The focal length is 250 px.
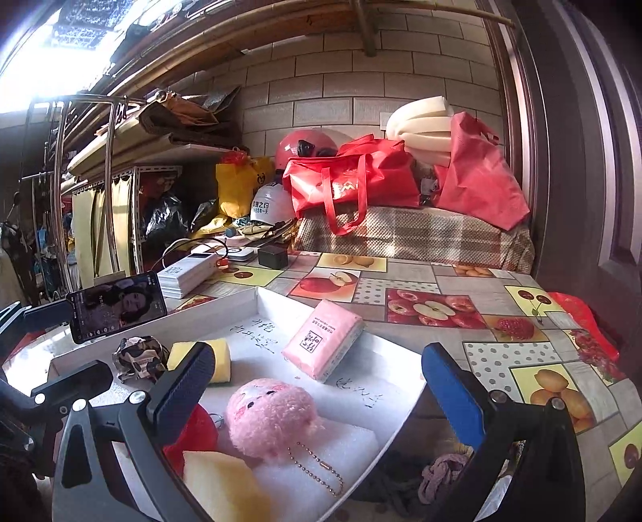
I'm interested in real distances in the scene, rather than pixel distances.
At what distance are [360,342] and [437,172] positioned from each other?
0.71 metres

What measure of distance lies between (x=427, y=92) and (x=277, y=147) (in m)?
0.69

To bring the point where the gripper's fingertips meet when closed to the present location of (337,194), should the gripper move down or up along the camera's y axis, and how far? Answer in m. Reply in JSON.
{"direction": "up", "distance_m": 0.258}

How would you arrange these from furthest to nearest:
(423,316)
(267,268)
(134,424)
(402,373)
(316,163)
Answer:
(316,163) → (267,268) → (423,316) → (402,373) → (134,424)

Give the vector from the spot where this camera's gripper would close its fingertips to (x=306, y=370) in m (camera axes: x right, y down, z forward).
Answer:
(-0.011, 0.052, 0.083)

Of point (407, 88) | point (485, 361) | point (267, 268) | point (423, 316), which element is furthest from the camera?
point (407, 88)

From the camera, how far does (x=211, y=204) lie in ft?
3.05

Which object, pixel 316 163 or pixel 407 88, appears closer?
pixel 316 163

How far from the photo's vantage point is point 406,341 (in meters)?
0.29

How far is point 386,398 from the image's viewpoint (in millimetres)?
201

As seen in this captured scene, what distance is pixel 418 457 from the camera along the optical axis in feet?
0.45

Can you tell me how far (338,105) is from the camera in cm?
90.8

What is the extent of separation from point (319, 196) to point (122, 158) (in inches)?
33.78

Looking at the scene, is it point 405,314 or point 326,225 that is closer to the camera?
point 405,314

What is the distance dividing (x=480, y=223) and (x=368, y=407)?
60.4 centimetres

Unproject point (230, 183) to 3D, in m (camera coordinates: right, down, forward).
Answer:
(-0.333, -0.340, 0.867)

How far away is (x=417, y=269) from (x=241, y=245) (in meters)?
0.59

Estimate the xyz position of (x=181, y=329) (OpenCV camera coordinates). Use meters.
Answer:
(-0.163, 0.069, 0.261)

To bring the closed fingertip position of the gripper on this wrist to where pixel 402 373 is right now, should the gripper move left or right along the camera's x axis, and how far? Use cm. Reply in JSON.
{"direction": "right", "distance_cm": 7.7}

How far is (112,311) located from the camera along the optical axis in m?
0.25

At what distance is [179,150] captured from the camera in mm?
715

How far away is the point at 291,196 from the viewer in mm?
868

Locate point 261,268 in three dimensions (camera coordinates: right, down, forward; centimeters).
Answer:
(-12.6, -0.9, 54.5)

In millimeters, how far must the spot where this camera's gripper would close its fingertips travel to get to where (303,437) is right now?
66

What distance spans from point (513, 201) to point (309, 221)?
2.019ft

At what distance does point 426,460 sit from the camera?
0.13m

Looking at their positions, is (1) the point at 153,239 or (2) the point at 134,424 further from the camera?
(1) the point at 153,239
